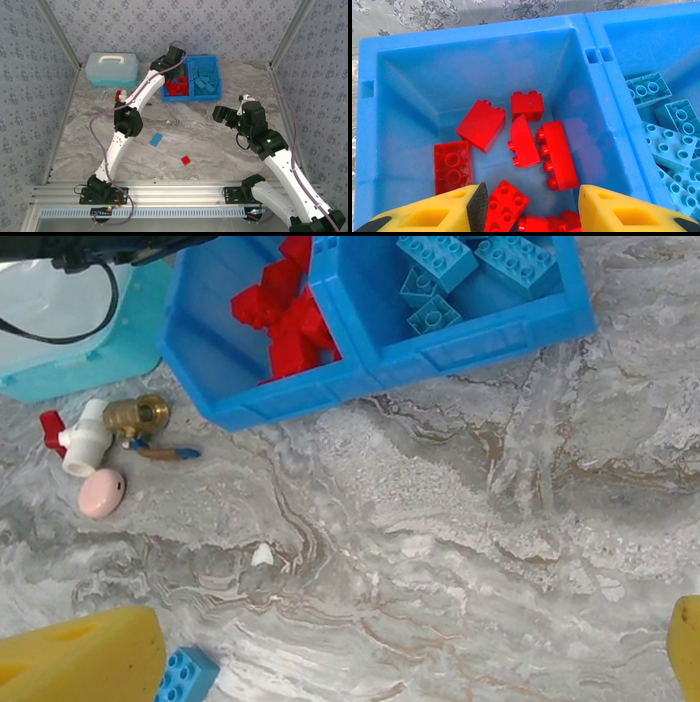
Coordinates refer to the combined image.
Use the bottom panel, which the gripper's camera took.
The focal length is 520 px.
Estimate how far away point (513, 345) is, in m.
0.34
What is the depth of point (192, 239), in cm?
31.0
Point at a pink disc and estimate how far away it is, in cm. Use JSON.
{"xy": [102, 494], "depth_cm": 49.8}
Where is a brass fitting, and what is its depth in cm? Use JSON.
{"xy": [126, 418], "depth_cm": 50.9}
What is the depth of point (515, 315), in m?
0.32
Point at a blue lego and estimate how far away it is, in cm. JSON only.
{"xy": [177, 694], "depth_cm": 37.0}
